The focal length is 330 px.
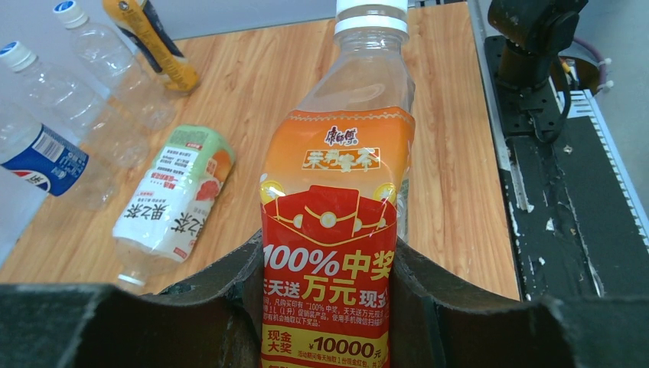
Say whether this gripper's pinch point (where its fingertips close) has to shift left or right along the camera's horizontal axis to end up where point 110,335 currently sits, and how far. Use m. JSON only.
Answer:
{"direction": "left", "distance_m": 0.022}

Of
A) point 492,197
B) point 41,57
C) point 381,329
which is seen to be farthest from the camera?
point 41,57

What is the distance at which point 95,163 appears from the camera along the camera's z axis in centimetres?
49.0

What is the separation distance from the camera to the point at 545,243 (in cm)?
35.0

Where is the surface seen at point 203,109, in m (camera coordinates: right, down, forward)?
(-0.227, -0.139, 0.588)

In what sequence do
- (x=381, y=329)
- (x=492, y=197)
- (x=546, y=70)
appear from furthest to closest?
(x=546, y=70), (x=492, y=197), (x=381, y=329)

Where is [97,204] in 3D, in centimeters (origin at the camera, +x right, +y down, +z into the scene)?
(-35.4, 2.6, 49.8)

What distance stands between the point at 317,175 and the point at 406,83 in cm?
4.8

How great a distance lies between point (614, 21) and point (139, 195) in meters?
0.705

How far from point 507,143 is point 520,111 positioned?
0.048 m

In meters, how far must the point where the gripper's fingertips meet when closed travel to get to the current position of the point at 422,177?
0.301

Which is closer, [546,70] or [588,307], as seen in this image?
[588,307]

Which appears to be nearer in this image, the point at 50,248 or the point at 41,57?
the point at 50,248

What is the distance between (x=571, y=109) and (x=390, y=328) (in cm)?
46.5

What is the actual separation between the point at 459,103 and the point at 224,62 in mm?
451

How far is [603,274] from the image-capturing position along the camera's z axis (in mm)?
321

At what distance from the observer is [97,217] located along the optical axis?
50.4 cm

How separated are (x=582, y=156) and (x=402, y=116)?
398 millimetres

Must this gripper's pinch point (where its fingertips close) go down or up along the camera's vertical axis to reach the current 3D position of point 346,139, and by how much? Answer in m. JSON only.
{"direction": "up", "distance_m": 0.032}

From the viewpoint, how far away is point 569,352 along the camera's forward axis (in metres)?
0.034

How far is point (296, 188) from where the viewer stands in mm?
100

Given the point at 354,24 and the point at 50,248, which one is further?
the point at 50,248

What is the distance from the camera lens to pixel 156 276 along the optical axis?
0.426m

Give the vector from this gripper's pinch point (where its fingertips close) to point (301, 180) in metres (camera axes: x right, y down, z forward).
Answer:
(-0.007, -0.019, -0.049)

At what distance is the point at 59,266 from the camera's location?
0.469 metres

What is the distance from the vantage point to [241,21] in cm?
77.7

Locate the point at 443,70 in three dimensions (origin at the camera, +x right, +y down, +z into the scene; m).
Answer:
(0.177, -0.184, 0.517)
